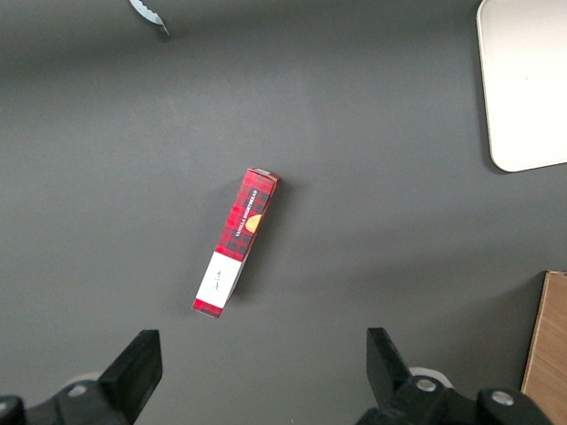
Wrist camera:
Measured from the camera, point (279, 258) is 57.8 cm away.
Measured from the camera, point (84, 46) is 53.7 cm away.
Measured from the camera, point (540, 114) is 53.8 cm away.
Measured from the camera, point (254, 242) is 58.1 cm away.
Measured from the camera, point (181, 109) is 54.9 cm away.
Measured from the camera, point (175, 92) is 54.6 cm away.
